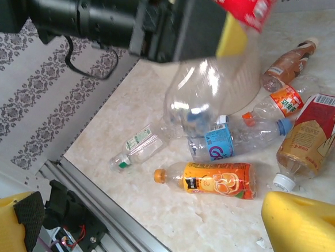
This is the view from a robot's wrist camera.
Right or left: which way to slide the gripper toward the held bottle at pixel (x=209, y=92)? right
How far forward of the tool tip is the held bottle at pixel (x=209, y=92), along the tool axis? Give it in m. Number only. 0.153
